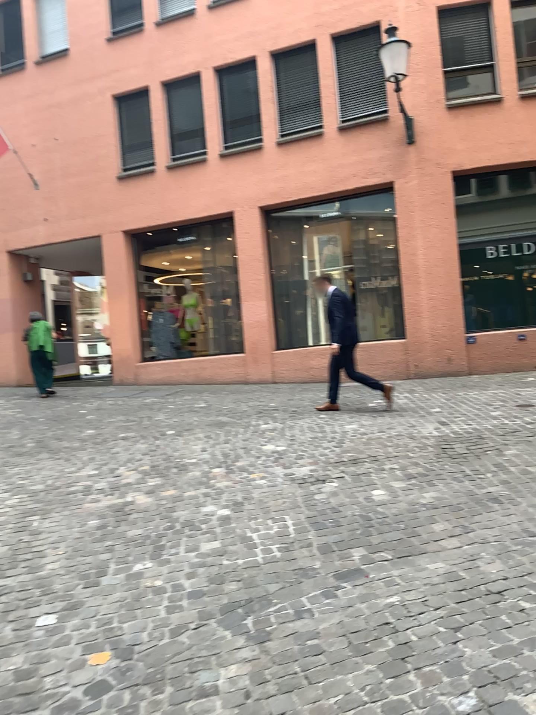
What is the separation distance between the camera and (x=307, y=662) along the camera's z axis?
2248 mm

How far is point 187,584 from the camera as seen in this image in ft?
9.96

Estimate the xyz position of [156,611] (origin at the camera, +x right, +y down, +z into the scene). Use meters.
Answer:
(-0.52, 1.23, 2.79)

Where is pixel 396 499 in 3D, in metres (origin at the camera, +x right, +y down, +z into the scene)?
(0.85, 0.99, 3.90)

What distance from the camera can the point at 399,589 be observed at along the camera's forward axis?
272 cm

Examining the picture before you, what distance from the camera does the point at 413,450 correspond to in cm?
498

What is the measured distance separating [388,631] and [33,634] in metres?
1.58

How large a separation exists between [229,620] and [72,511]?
1.96 m

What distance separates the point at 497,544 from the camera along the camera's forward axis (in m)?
3.06

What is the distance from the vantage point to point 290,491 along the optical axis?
4.28 meters

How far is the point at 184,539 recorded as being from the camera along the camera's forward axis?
3578 mm

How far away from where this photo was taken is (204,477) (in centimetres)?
477

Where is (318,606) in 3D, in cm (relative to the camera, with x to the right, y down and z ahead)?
(23, 116, 268)

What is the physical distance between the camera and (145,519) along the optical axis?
3.94 metres

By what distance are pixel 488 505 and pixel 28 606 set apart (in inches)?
105
